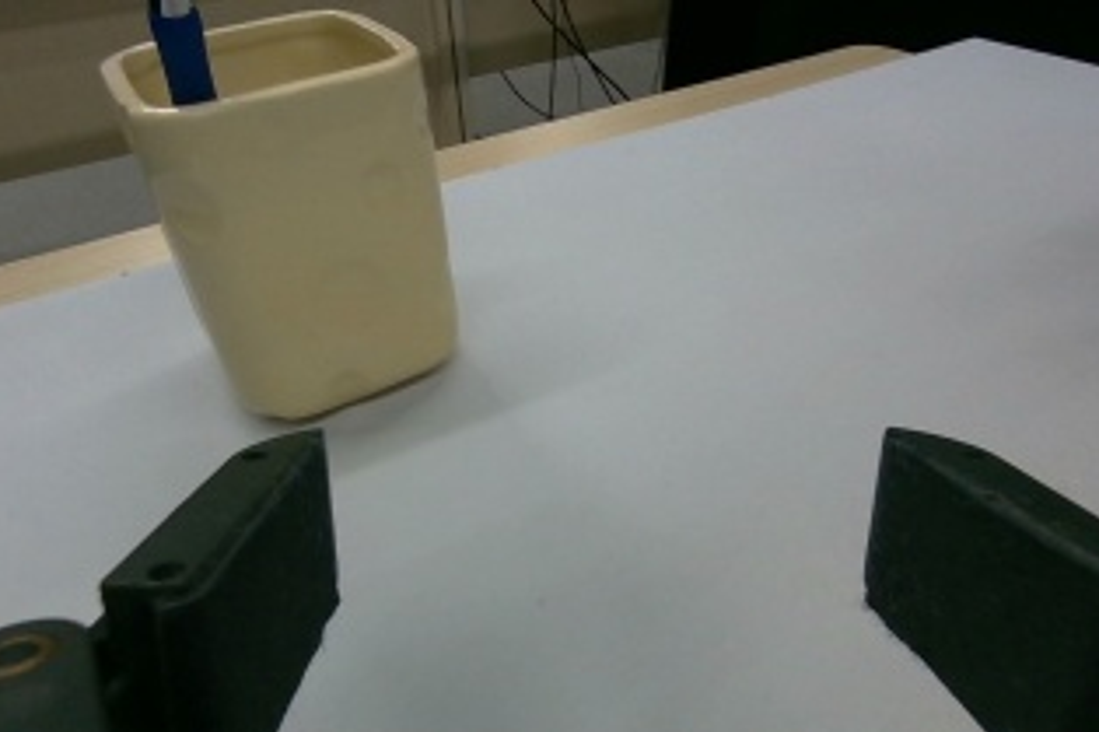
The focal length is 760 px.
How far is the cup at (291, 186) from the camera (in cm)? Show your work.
Actual size ≈ 8.2 cm
Edges: (166, 237), (429, 131)
Size in the image = √((429 - 166)² + (237 - 131)²) = 284 px
Depth = focal length · actual size / size in the image = 760 · 8.2 / 284 = 21.9 cm
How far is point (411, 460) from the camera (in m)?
0.250
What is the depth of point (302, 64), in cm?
26.7
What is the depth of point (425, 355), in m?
0.271
